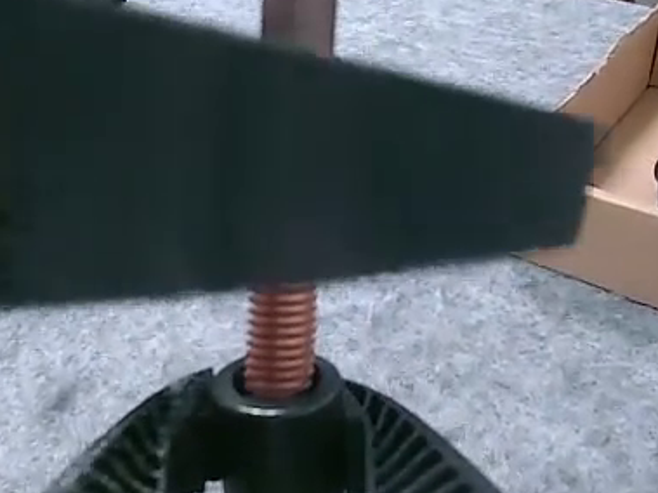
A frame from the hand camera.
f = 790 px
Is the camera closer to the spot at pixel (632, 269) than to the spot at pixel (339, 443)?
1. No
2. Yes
1
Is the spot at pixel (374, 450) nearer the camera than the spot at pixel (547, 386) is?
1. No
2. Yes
2
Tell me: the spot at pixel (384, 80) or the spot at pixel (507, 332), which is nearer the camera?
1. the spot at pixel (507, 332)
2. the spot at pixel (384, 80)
2
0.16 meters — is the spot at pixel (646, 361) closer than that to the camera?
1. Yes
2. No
2
